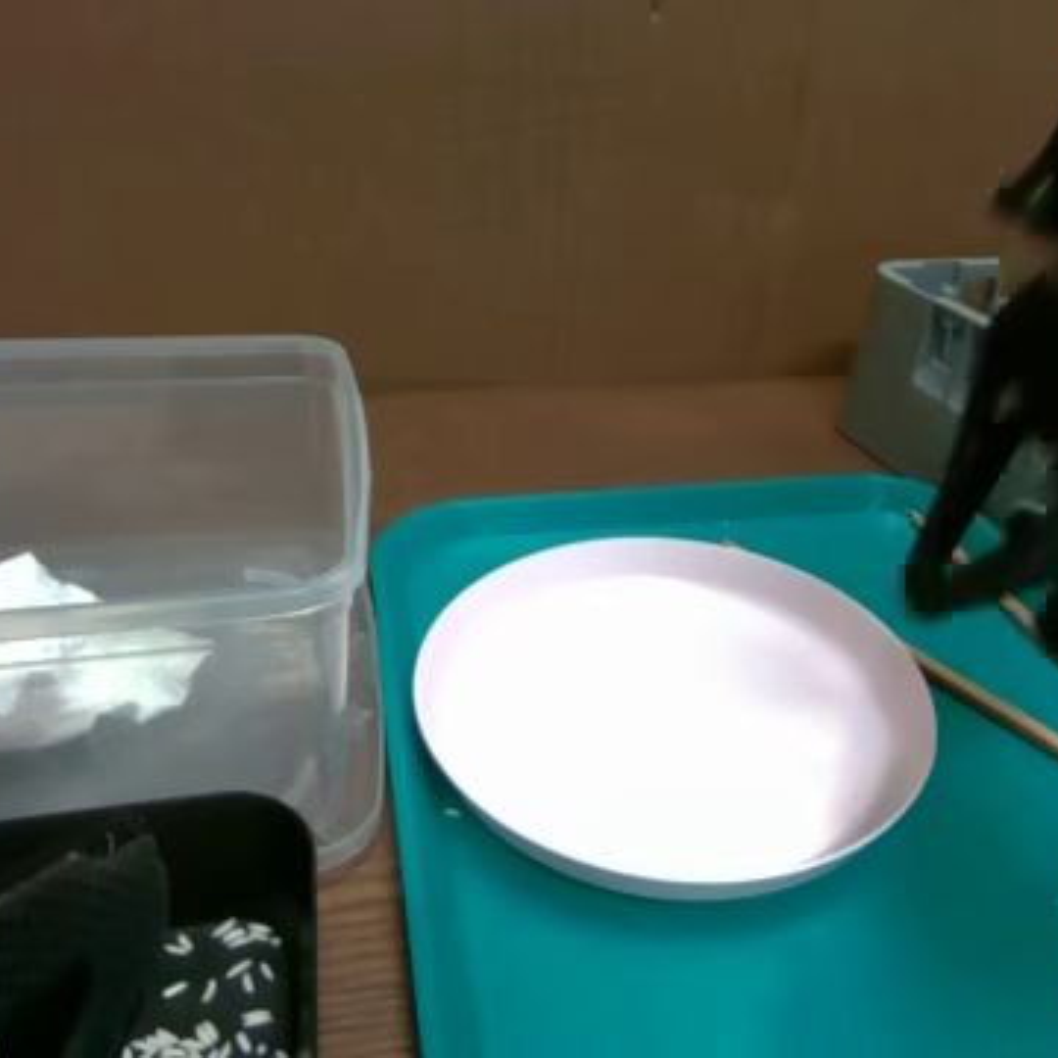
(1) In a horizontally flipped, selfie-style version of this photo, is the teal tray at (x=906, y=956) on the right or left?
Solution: Left.
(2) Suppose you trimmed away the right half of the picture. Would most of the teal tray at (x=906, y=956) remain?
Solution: No.
